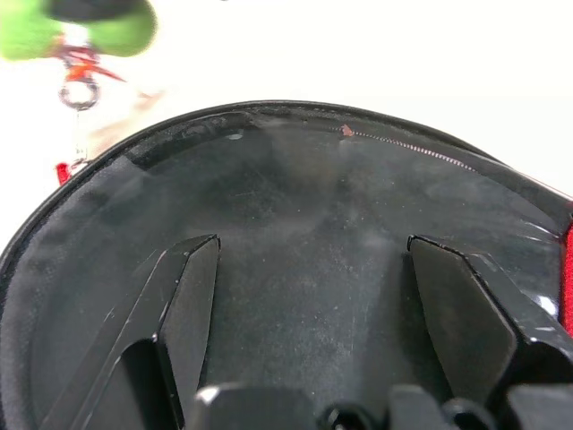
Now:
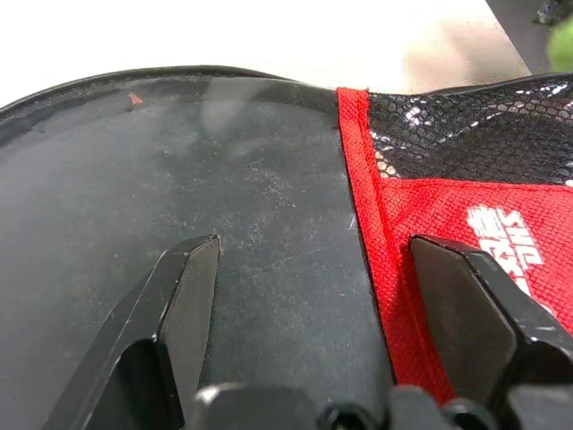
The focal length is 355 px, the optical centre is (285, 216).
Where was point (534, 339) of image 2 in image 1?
on the gripper
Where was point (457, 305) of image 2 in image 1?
on the gripper
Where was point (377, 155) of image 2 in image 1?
hidden
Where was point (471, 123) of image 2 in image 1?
out of view
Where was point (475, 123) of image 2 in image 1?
out of view
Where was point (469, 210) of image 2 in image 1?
out of view
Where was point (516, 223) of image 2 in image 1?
out of view
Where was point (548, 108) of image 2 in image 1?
out of view
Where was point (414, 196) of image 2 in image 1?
hidden
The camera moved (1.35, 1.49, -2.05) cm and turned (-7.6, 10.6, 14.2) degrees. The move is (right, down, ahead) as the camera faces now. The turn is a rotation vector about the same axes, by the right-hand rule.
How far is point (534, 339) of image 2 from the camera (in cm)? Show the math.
Match in image 1: it moves with the camera, so can't triangulate
Depth by eye ≈ 6.0 cm
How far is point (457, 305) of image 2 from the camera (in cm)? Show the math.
Match in image 1: it moves with the camera, so can't triangulate
Depth by eye ≈ 8.0 cm
